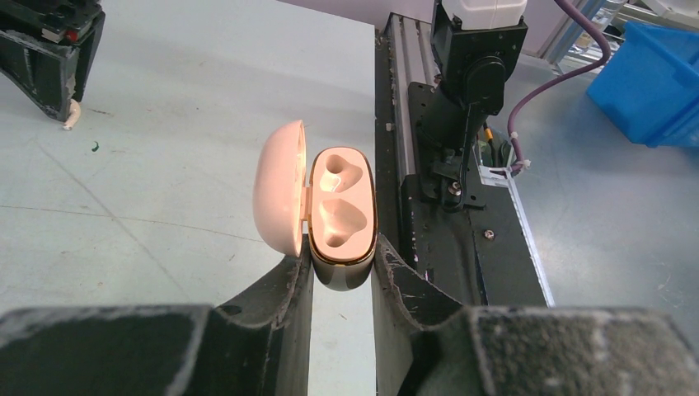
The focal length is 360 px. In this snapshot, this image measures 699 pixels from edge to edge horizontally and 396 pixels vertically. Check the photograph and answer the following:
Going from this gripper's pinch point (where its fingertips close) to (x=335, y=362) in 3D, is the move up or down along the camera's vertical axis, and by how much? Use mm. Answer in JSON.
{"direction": "down", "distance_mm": 94}

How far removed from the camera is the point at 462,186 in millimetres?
353

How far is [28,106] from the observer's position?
313mm

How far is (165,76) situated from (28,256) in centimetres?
22.5

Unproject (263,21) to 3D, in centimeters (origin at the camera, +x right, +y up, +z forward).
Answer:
(-12.6, 25.1, 49.9)

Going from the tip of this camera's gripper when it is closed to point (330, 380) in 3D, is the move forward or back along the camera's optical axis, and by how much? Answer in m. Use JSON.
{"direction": "forward", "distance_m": 0.084}

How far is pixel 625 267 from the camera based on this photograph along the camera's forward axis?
14.11 inches

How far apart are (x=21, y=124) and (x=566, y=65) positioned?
0.780 metres

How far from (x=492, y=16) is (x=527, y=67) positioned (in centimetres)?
39.4

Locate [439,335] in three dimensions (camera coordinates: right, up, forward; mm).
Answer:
(11, -17, 45)

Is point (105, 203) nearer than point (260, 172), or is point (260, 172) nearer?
point (260, 172)

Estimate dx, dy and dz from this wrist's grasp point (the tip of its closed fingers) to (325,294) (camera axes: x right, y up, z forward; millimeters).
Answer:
(-18, -55, 120)

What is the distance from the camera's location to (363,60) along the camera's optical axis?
0.496 meters

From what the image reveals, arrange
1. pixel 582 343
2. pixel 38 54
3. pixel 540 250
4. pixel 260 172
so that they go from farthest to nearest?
pixel 540 250, pixel 38 54, pixel 260 172, pixel 582 343

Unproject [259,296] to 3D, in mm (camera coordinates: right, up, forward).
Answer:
(-22, -23, 83)

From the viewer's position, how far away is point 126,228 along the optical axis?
0.869 feet

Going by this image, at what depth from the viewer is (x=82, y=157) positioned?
29.4 cm

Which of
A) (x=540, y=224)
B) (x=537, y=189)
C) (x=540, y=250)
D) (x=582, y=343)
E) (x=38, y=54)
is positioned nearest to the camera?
(x=582, y=343)

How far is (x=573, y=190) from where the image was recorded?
0.419 metres

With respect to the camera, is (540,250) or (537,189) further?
(537,189)

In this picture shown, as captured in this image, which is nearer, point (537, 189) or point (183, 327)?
point (183, 327)

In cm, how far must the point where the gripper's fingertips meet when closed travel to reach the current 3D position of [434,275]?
17.4

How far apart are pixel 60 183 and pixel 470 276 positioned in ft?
1.123

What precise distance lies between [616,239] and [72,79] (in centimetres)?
54.1

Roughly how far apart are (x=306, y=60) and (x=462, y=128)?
0.230 meters

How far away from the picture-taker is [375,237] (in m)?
0.116

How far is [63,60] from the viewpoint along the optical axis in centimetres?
25.7
